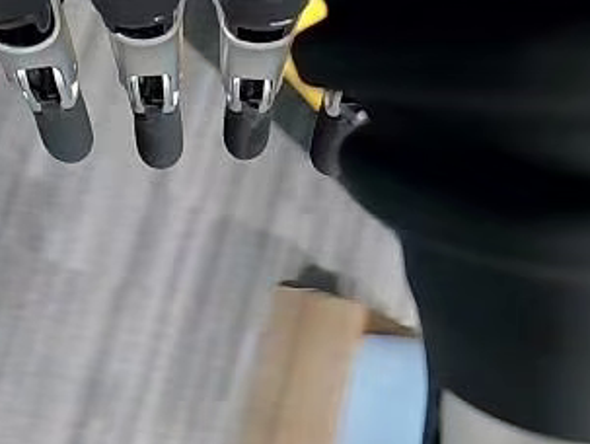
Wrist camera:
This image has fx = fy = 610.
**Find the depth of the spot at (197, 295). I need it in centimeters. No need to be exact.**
80 cm

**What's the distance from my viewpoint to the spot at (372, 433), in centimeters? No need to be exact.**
89 cm

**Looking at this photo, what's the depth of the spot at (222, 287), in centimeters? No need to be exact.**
84 cm

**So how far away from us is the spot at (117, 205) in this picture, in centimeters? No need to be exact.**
69 cm

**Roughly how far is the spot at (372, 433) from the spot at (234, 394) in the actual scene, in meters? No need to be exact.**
0.21 m

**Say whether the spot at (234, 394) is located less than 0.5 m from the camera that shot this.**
No

